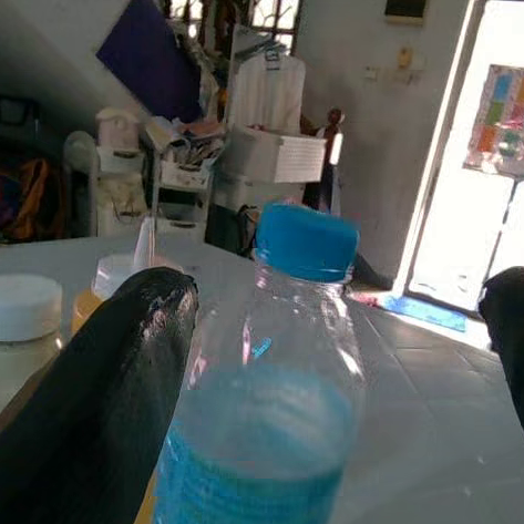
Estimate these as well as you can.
Q: If you measured the blue cap near (309, 244) with a tape, what would you get along its longest side? Measure in mm. Reply in plain English.
A: A ruler laid along the blue cap near (309, 244) would read about 30 mm.
Q: how wide would u say the blue cap near (309, 244) is
Measure in mm. Reply in plain English.
A: The blue cap near (309, 244) measures 21 mm across.
Q: Can you tell how far the blue-capped bottle near (262, 432) is from the camera? Measure in mm. Reply in plain English.
A: The blue-capped bottle near (262, 432) is at a depth of 125 mm.
Q: Quick one: depth of the blue cap near (309, 244)? Measure in mm. Reply in plain English.
A: The camera is separated from the blue cap near (309, 244) by 129 mm.
